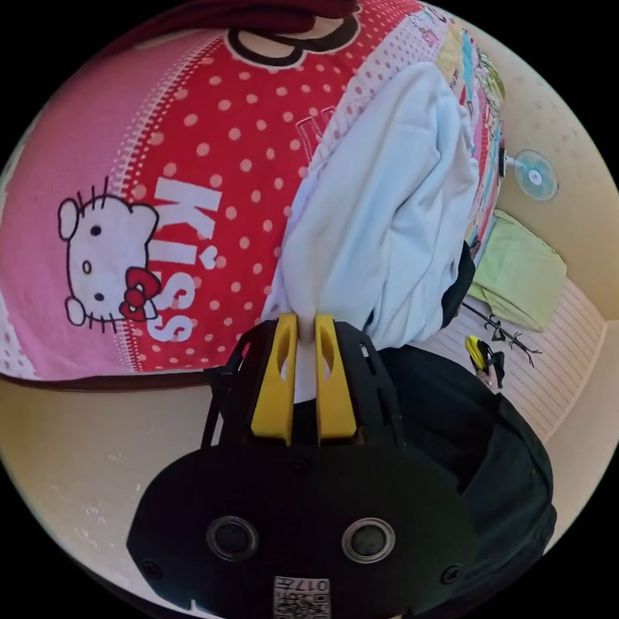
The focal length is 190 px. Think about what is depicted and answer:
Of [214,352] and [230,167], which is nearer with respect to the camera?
[230,167]

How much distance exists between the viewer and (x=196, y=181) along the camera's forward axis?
0.084 metres

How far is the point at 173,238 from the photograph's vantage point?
9.1 centimetres

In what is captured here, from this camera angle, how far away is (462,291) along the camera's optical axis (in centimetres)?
60.0

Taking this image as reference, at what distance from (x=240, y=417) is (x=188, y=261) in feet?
0.318

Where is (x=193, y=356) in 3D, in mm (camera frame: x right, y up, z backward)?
(-104, -41, -147)

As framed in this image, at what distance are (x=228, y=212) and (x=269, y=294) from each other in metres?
0.074

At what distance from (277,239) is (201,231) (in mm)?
56

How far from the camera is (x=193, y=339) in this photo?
0.443 feet

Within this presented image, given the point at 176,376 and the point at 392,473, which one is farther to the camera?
the point at 176,376

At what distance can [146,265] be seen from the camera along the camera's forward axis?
0.087 metres

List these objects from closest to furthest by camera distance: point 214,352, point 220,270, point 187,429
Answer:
point 220,270 → point 214,352 → point 187,429

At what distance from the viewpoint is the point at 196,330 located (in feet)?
0.433

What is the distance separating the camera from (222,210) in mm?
103

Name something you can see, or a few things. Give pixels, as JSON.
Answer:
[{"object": "small fan", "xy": [533, 173]}, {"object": "light green cloth", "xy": [520, 272]}, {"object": "bed", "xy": [205, 159]}, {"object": "white long sleeve", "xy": [393, 218]}]

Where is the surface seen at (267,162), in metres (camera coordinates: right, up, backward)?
(-0.028, 0.099, -0.104)

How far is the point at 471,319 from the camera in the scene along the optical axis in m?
1.958

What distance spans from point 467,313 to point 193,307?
2.908 m
